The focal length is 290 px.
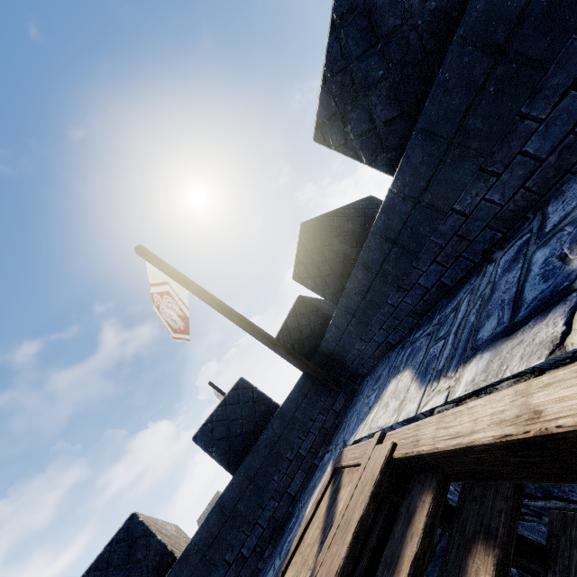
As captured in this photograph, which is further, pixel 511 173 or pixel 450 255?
pixel 450 255

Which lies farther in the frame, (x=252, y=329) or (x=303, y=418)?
(x=252, y=329)

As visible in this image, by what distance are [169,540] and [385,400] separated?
421 cm

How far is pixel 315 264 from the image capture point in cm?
438

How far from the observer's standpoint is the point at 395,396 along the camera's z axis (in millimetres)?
2717

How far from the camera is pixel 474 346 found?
5.59 ft

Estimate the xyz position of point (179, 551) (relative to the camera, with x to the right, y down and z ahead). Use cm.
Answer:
(-165, 399, 438)

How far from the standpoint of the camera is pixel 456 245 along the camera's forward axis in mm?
2561

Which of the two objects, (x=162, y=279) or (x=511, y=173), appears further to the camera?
(x=162, y=279)

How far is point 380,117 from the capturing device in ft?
8.10

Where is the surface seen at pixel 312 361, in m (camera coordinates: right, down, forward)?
(0.47, 1.44, 5.64)

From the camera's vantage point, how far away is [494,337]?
1537 mm

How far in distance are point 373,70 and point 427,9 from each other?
47 cm

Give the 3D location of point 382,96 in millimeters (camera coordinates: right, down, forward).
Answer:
(767, -1566, 2348)

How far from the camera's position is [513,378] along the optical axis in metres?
1.21

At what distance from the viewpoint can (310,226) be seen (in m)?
3.95

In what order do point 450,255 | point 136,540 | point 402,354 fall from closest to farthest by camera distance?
point 450,255 < point 402,354 < point 136,540

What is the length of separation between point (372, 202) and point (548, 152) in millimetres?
2589

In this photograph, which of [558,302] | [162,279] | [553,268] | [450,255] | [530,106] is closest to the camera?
[558,302]

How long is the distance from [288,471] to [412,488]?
138 inches

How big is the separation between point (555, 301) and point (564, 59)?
133cm

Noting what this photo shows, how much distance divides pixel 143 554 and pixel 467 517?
489 cm

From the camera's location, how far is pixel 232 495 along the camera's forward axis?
14.4 feet
